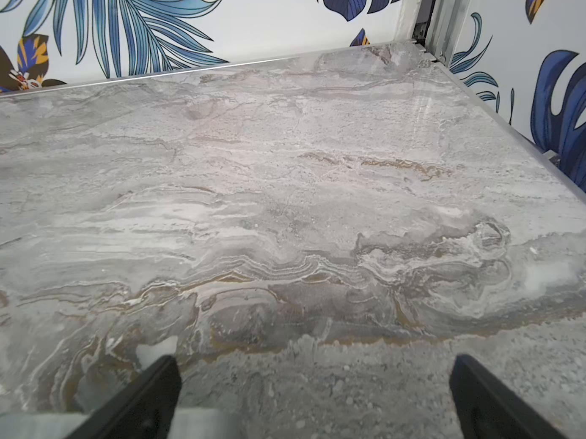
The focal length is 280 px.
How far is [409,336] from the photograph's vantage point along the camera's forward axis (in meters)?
0.153

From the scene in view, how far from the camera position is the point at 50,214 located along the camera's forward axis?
9.38 inches

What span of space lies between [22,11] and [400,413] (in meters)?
0.531

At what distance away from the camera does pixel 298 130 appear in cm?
28.4

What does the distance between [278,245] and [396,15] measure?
39.2cm

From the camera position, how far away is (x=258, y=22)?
15.20 inches

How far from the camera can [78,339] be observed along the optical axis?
0.173 meters

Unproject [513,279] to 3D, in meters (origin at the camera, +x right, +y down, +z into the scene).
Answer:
(0.137, 0.035, 0.164)

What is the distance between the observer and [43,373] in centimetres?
16.4

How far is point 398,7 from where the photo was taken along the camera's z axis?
1.280 feet

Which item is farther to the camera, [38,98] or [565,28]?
[38,98]

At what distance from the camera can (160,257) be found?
0.202 meters

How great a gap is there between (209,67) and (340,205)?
0.292 m

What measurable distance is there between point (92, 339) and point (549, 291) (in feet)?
0.874

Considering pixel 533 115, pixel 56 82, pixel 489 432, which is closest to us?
pixel 489 432

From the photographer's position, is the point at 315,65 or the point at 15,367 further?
the point at 315,65

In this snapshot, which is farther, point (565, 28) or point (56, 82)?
point (56, 82)

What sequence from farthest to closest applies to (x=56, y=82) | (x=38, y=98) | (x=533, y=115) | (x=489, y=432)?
(x=56, y=82)
(x=38, y=98)
(x=533, y=115)
(x=489, y=432)

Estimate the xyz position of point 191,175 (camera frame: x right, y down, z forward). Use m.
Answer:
(-0.085, -0.035, 0.253)

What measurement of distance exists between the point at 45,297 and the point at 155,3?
0.341m

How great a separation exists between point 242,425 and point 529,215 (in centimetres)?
22.3

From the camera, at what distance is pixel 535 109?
0.890 feet

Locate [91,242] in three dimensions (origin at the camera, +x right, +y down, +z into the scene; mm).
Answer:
(-141, 15, 217)
